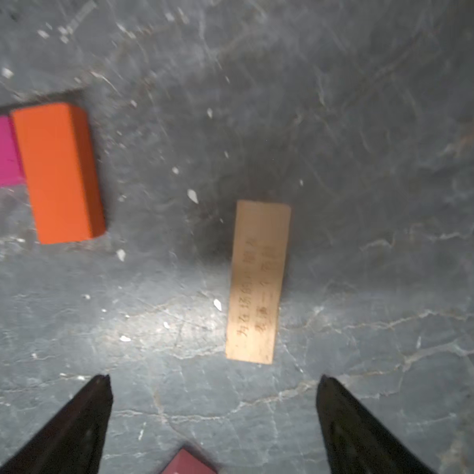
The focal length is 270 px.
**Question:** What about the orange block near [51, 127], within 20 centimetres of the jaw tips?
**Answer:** yes

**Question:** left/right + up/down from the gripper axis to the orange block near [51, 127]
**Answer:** 8.0 centimetres to the left, 7.5 centimetres up

